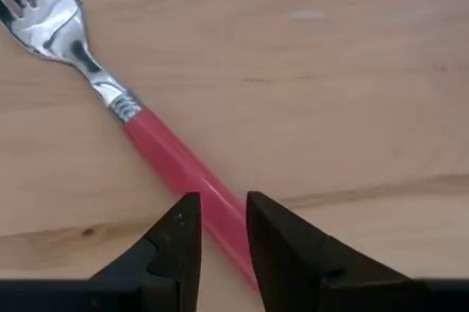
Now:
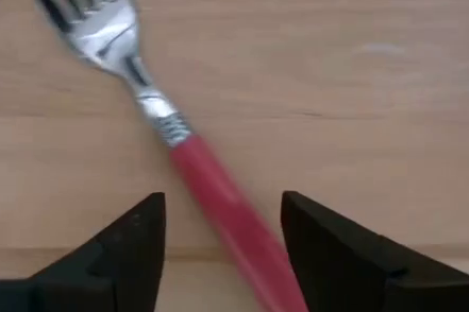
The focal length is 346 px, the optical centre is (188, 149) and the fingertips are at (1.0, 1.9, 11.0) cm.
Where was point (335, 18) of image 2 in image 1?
out of view
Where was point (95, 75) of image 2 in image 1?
[47, 66]
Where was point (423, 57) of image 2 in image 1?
[347, 19]
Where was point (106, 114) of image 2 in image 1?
[63, 101]
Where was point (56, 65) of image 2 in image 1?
[11, 60]
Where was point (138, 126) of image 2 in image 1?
[94, 109]
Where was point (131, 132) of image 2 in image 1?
[88, 115]
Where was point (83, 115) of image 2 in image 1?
[40, 104]
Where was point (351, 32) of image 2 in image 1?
[278, 2]
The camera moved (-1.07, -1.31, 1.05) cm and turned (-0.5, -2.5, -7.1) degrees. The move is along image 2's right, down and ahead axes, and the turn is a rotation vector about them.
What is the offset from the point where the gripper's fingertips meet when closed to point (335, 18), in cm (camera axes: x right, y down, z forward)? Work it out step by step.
In image 1: out of view, so can't triangulate
Depth ≈ 13.5 cm
Right of the camera = (x − centre x) × depth ÷ focal length = (335 − 188) × 13.5 ÷ 346 = 5.7 cm
Down from the camera = (y − centre y) × depth ÷ focal length = (18 − 149) × 13.5 ÷ 346 = -5.1 cm
From the fingertips = (right, down, depth) − fingertips = (5.7, -5.1, 13.5) − (1.0, 1.9, 11.0) = (4.7, -7.0, 2.5) cm
Would the fingertips close on that exact spot? no
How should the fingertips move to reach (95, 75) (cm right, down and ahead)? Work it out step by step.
In image 1: (47, 66)
Lens distortion: small
Corrected for the turn = (47, 66) rotated by (0.5, 2.5, 7.1) degrees = (75, 48)
Parallax in y = 48 − 75 = -27 px
Pixels from centre = 48 − 149 = -101 px
Depth = (focal length × move down − pixels from centre × move ahead) ÷ parallax = (346 × (-1.31) − (-101) × 1.05) ÷ (-27) = (-453.26 − (-106.05)) ÷ (-27) = -347.21 ÷ (-27) = 12.9 cm
Right of the camera = (x − centre x) × depth ÷ focal length = (95 − 188) × 12.9 ÷ 346 = -3.5 cm
Down from the camera = (y − centre y) × depth ÷ focal length = (75 − 149) × 12.9 ÷ 346 = -2.8 cm
From the fingertips = (right, down, depth) − fingertips = (-3.5, -2.8, 12.9) − (1.0, 1.9, 11.0) = (-4.5, -4.7, 1.9) cm
Would the fingertips close on that exact spot? no
